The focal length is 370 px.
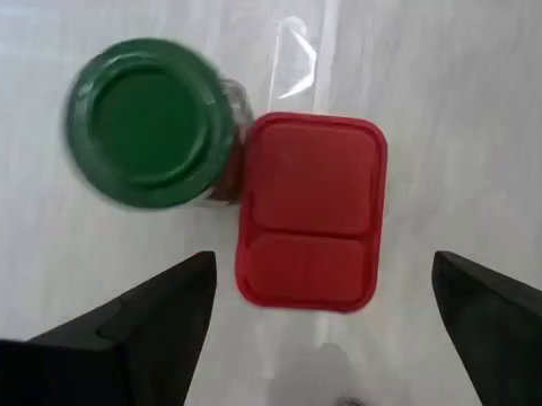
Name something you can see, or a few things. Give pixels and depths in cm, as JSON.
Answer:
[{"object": "red-capped tin", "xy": [312, 211], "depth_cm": 11.8}, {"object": "green-capped jar", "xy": [151, 122], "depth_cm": 9.5}]

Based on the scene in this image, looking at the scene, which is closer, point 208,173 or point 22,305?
point 208,173

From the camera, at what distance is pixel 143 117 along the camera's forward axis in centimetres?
9.5

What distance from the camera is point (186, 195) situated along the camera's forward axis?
0.10 m

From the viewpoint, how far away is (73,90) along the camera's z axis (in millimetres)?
95

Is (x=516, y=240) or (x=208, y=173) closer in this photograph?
(x=208, y=173)

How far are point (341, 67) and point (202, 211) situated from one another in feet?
0.36

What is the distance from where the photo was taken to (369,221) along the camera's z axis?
119 millimetres

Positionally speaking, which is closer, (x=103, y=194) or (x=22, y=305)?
(x=103, y=194)

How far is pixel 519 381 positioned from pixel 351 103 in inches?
6.37

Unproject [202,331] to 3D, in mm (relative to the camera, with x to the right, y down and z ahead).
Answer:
(-18, 33, 96)

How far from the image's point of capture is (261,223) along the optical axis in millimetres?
118

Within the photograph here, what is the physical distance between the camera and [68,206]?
0.21m

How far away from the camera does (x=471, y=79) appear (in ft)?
0.65

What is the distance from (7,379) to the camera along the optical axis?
0.127 ft

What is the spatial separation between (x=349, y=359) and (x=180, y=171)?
16.2 cm

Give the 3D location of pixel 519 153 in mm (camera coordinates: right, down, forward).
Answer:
(143, -28, 199)
